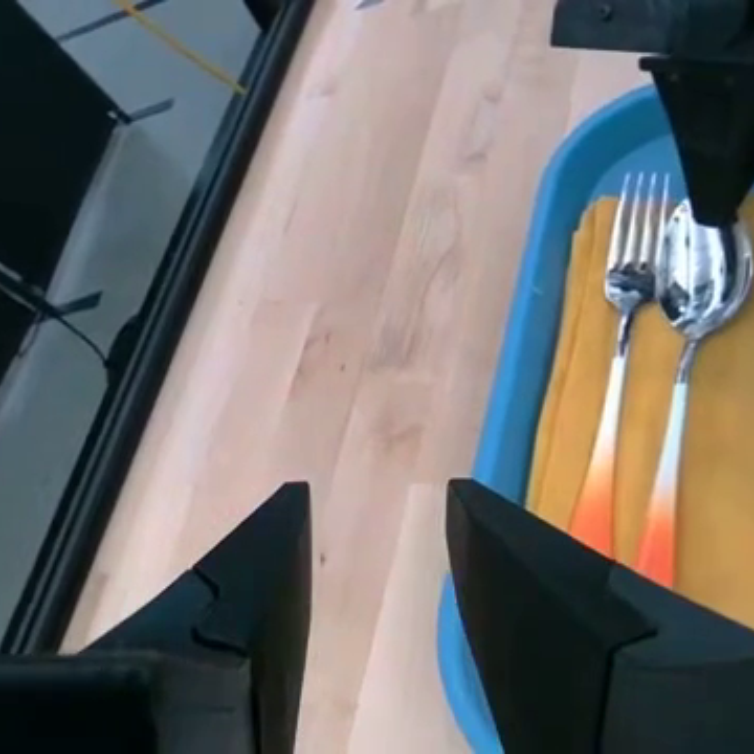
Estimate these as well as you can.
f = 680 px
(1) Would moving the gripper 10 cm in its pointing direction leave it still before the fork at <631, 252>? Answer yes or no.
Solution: Yes
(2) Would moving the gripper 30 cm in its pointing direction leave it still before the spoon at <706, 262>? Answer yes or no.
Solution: No
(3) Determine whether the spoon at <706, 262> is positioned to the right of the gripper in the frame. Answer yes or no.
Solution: Yes
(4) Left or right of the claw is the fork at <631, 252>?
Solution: It's right for the fork at <631, 252>.
